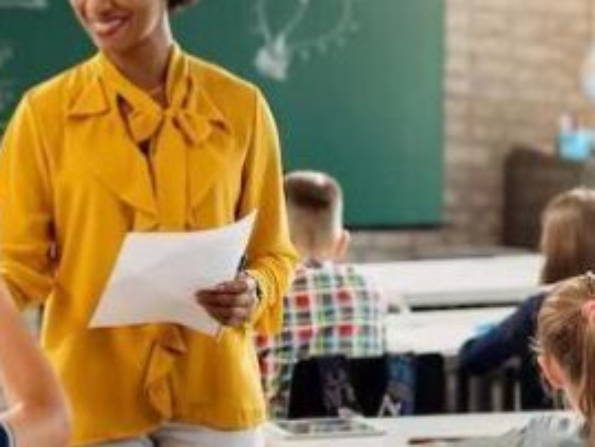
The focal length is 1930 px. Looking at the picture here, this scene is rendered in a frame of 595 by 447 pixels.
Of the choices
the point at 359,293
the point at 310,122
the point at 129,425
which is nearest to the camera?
the point at 129,425

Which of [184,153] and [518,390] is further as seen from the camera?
[518,390]

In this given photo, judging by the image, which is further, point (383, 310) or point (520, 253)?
point (520, 253)

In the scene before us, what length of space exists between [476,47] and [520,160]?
0.47m

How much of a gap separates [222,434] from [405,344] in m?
2.27

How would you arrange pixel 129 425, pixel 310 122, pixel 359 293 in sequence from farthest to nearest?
pixel 310 122 > pixel 359 293 > pixel 129 425

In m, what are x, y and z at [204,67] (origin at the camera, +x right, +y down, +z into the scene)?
(-0.14, -0.23, 2.85)

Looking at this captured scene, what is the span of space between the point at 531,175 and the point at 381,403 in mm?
3532

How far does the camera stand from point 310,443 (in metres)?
3.35

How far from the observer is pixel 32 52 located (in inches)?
259

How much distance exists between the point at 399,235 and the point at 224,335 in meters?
4.69

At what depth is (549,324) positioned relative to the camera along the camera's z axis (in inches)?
114

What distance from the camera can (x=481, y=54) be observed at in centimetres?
745

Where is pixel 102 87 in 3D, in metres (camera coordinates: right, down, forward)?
(-0.28, -0.20, 2.77)

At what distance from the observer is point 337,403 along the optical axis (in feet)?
12.5

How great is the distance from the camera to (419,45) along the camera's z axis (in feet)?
23.5

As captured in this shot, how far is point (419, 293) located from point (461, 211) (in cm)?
185

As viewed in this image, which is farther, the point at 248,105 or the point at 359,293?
the point at 359,293

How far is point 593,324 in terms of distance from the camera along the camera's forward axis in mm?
2852

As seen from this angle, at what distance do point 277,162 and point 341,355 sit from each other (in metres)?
1.14

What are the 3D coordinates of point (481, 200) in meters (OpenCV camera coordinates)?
(0.72, -0.09, 7.55)

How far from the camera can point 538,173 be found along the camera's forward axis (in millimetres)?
7262

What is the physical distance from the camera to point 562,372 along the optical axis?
288 centimetres
